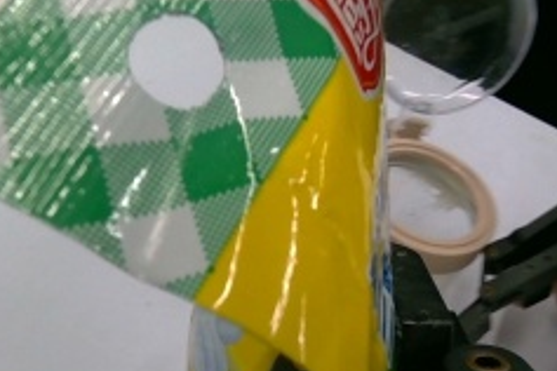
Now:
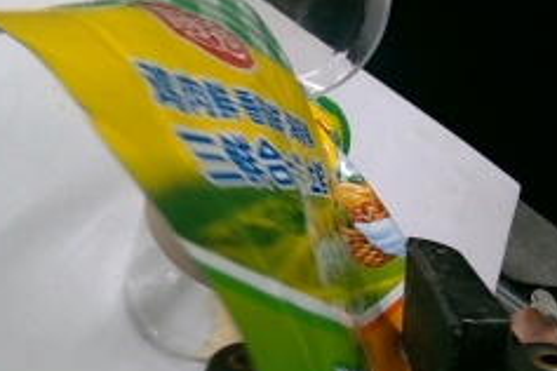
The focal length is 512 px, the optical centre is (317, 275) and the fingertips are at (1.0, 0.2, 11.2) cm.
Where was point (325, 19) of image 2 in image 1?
[467, 62]
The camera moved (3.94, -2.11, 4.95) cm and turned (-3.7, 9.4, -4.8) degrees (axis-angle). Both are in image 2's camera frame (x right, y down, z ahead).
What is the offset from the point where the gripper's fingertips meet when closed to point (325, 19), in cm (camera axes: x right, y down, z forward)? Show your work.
Same point in image 1: (467, 62)
Lens distortion: small
Corrected for the turn = (467, 62) rotated by (3.7, -9.4, 4.8) degrees = (400, 41)
Shift in x = 400 − 325 = 75 px
Pixels from centre = 400 − 317 = 83 px
Depth = (focal length × move right − pixels from centre × move ahead) ÷ shift = (512 × 3.94 − 83 × 4.95) ÷ 75 = (2017.28 − 410.85) ÷ 75 = 1606.43 ÷ 75 = 21.4 cm
Right of the camera = (x − centre x) × depth ÷ focal length = (325 − 317) × 21.4 ÷ 512 = 0.3 cm
Down from the camera = (y − centre y) × depth ÷ focal length = (19 − 275) × 21.4 ÷ 512 = -10.7 cm
From the fingertips = (right, down, depth) − fingertips = (0.3, -10.7, 21.4) − (1.0, 0.2, 11.2) = (-0.7, -10.9, 10.2) cm
Would the fingertips close on that exact spot? no
